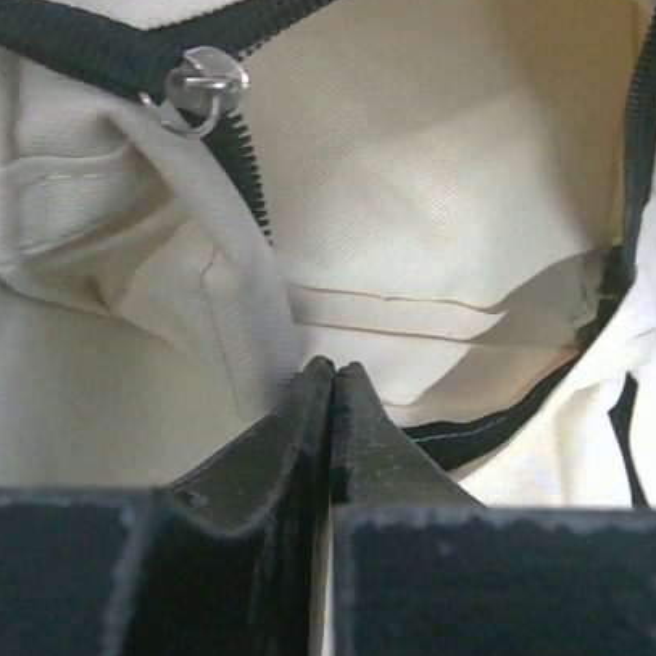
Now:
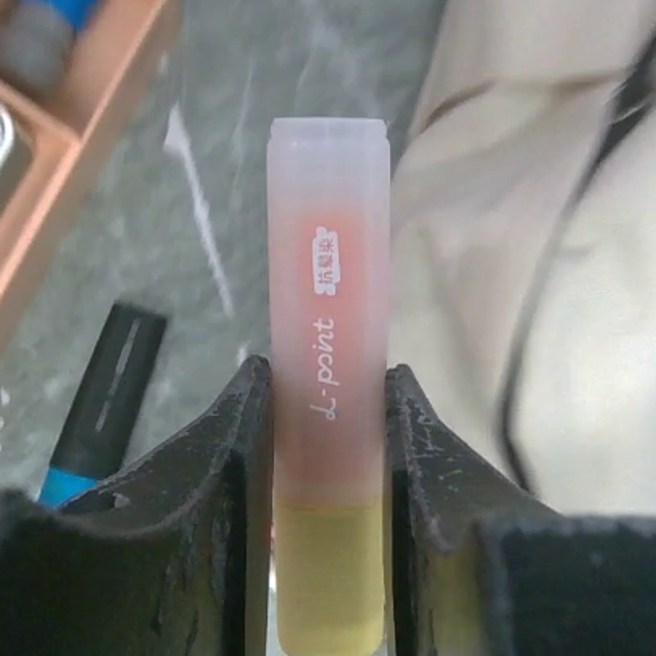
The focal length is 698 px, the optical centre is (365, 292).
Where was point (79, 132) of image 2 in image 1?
out of view
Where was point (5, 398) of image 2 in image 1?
out of view
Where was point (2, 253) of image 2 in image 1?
out of view
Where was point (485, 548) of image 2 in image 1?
on the gripper
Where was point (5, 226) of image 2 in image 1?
out of view
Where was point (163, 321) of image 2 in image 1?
out of view
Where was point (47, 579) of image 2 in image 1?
on the gripper
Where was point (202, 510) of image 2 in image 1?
on the gripper
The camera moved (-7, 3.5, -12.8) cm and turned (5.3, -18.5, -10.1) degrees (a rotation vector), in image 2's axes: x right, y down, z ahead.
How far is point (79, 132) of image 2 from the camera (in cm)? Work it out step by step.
In image 1: out of view, so can't triangulate
Depth ≈ 29.7 cm
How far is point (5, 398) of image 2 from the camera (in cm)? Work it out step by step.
In image 1: out of view, so can't triangulate
Depth ≈ 29.5 cm
